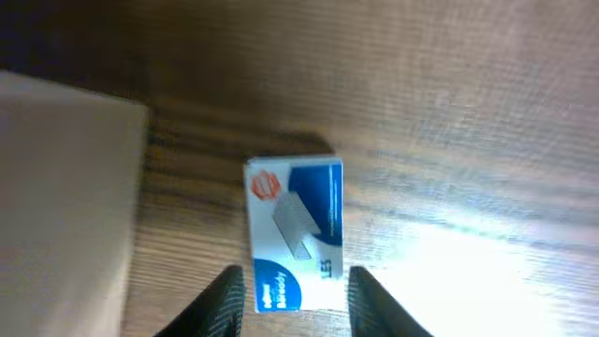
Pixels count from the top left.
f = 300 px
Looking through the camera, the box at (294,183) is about 3.7 inches away.
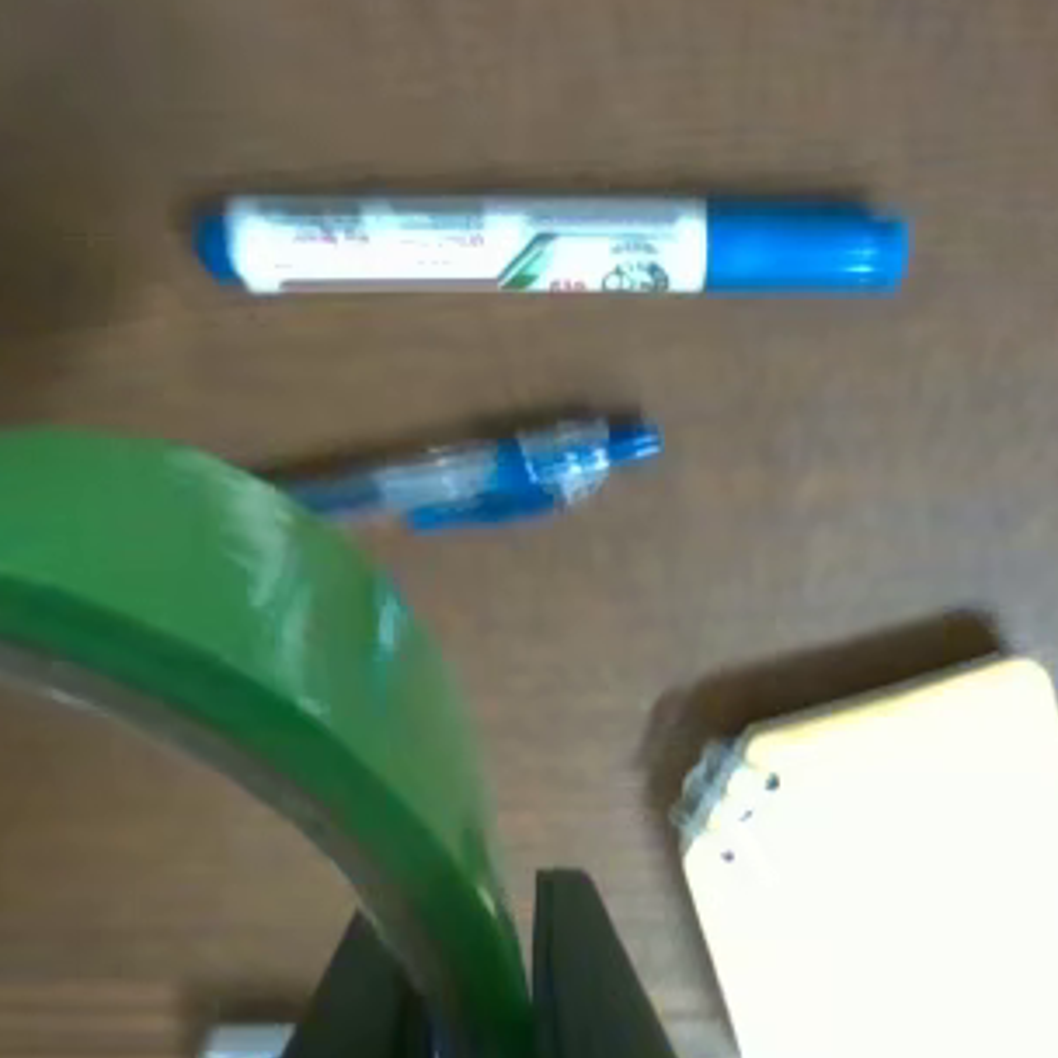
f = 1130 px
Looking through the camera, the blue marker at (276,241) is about 8.9 inches away.
